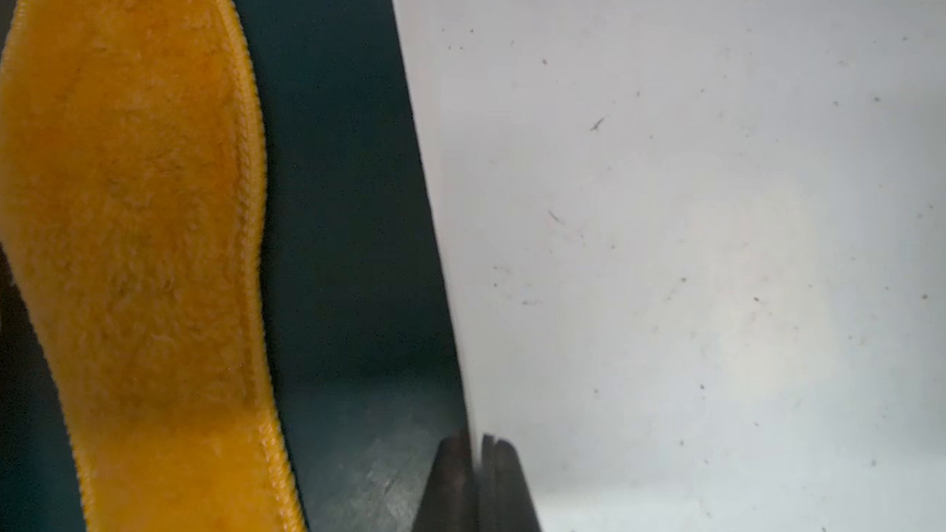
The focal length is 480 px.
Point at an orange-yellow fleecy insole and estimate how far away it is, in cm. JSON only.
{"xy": [126, 165], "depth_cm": 14.5}
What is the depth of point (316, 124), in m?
0.16
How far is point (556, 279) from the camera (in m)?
0.15
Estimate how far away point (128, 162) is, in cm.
14.5
